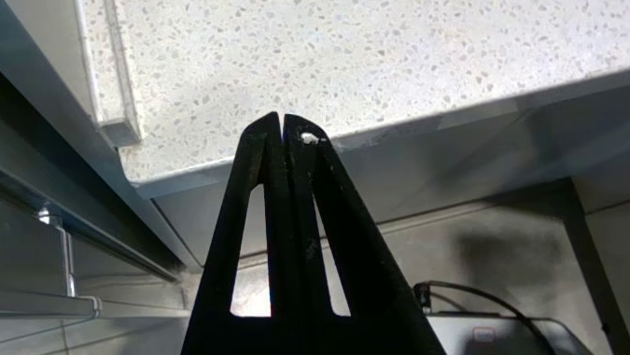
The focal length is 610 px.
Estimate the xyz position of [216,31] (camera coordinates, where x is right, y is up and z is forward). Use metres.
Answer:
(-0.058, 0.087, 0.354)

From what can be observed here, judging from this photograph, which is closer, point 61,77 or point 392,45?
point 61,77

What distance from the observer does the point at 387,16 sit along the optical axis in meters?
0.37

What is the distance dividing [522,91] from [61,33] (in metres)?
0.26

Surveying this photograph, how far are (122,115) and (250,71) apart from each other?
0.08 m

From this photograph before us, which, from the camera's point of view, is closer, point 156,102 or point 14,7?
point 14,7

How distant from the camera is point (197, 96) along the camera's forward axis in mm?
343

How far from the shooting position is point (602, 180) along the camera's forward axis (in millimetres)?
1089

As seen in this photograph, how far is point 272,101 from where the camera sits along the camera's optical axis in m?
0.35

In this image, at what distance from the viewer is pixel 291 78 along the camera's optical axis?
0.35 m

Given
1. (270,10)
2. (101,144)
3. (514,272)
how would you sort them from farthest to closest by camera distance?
1. (514,272)
2. (270,10)
3. (101,144)

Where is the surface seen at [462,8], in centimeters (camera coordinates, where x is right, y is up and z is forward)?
(8.8, 10.2, 37.5)

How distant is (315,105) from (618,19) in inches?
7.60

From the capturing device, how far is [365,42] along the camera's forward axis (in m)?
0.36

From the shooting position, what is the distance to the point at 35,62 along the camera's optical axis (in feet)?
0.68

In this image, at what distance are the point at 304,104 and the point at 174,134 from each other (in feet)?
0.25

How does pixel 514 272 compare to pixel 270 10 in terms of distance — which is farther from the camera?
pixel 514 272

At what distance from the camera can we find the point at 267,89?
0.35m

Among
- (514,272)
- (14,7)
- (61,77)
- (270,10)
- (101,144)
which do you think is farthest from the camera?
(514,272)

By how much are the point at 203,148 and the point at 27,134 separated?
95 millimetres

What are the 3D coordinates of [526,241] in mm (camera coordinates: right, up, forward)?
(424, -128, 1288)

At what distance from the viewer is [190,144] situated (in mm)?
337

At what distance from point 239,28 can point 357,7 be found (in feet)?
0.24
